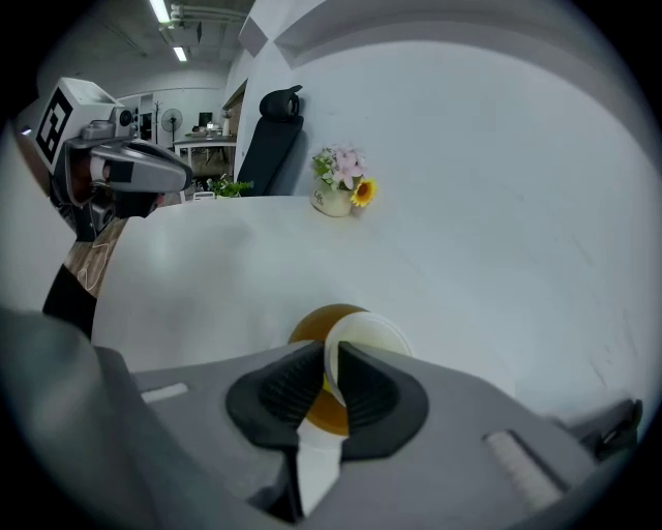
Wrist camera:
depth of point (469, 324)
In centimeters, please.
About 28.5 cm
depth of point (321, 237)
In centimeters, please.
About 34.8 cm
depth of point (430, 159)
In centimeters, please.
About 28.0 cm
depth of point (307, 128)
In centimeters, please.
About 57.0 cm
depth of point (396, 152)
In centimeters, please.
About 33.5 cm
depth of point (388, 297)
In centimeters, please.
About 27.2 cm
